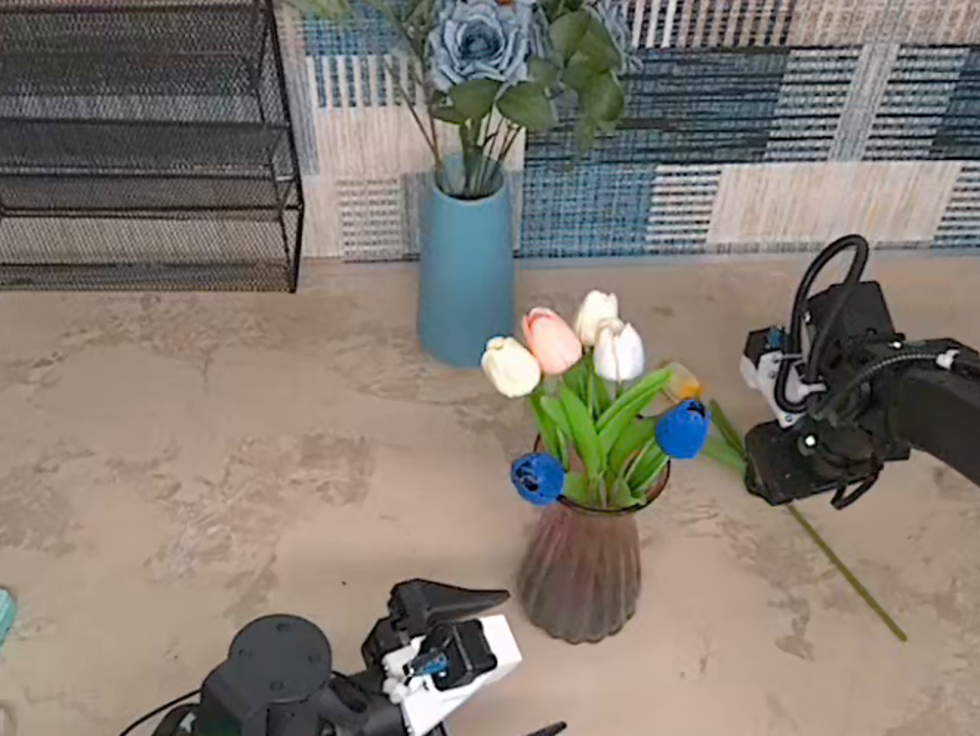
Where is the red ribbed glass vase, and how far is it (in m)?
(582, 572), 0.986 m
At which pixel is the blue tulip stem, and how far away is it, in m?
(541, 479), 0.714 m
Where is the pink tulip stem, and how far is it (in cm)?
(554, 338), 77.1 cm
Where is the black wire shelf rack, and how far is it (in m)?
(71, 122), 1.130 m
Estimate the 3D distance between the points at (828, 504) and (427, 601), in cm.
37.3
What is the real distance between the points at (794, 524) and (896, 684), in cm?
16.5
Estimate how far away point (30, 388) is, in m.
1.134
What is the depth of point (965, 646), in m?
0.955
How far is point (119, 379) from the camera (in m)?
1.146
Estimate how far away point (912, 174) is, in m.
1.216
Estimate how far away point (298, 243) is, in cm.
115.0
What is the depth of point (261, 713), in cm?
59.1
